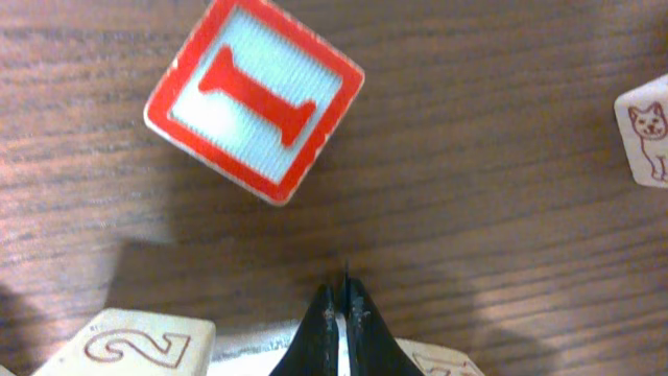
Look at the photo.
The point at 491,135 appears at a camera distance of 4 in.
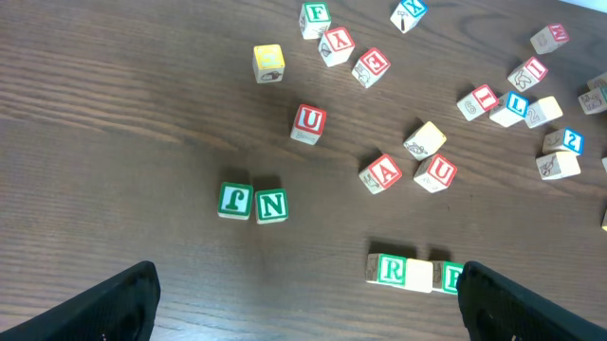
The point at 158,311 appears at a camera distance of 11 in.
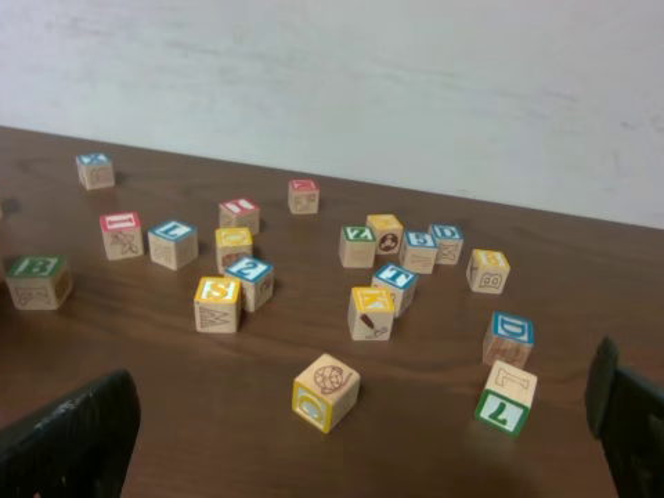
The point at 282,100 appears at a camera distance of 23 in.
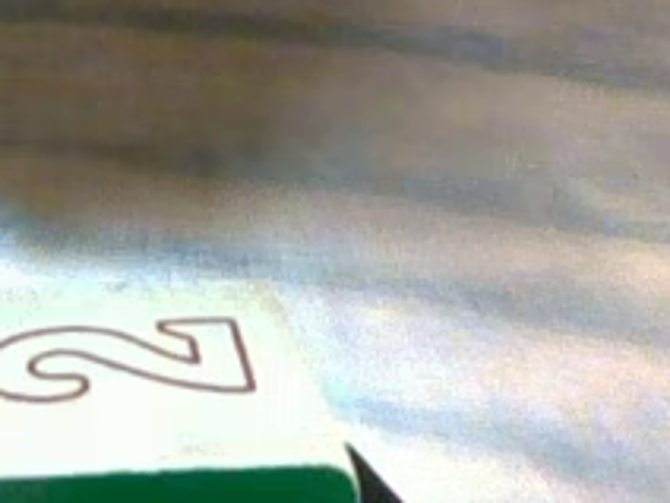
The point at 349,55 appears at a camera distance of 5 in.
